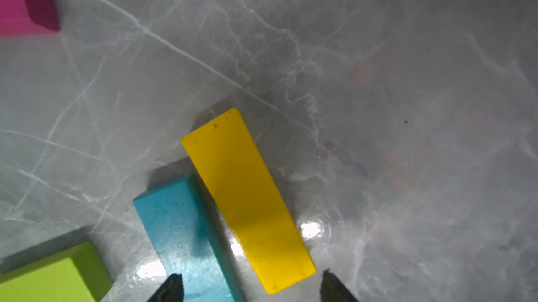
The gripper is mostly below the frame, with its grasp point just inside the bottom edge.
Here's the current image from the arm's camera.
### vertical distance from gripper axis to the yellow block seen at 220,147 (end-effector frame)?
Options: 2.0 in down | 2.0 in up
2.0 in up

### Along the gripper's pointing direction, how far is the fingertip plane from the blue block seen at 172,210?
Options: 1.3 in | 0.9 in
0.9 in

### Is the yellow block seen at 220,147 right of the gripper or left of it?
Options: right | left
left

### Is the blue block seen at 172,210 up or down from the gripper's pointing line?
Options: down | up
up

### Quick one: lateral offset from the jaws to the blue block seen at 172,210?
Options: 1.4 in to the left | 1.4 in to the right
1.4 in to the left

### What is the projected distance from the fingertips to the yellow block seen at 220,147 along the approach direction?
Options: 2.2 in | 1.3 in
1.3 in

